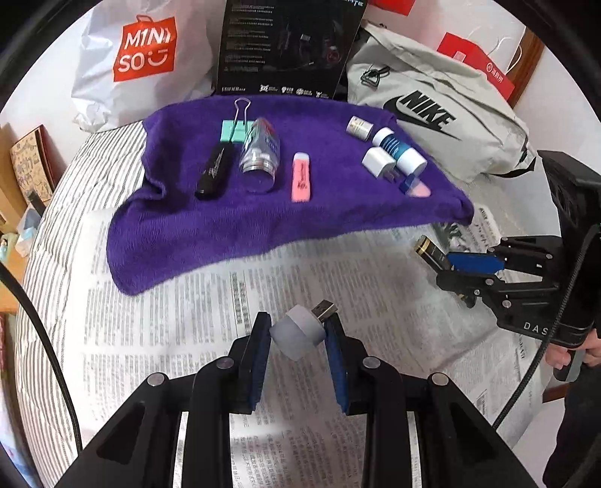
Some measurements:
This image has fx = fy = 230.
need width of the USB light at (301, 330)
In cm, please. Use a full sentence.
The estimated width of the USB light at (301, 330) is 2.2 centimeters.
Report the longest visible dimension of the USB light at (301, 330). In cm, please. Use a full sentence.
End to end, the USB light at (301, 330) spans about 3.7 centimeters.
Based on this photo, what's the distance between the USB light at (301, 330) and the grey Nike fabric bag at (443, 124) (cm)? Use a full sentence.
Taking depth into account, the USB light at (301, 330) and the grey Nike fabric bag at (443, 124) are 39.5 centimeters apart.
